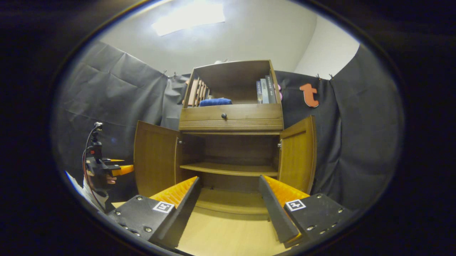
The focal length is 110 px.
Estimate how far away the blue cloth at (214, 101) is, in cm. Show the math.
Actual span ≈ 18.4 cm
Endpoints: (199, 103), (231, 100)
Span in the image = √((231 − 199)² + (103 − 100)²) = 32 px
Depth = focal length × actual span ÷ span in the image = 110 × 18.4 ÷ 32 = 63.2 cm
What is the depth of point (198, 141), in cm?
83.7
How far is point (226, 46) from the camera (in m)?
1.640
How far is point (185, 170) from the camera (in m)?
0.642
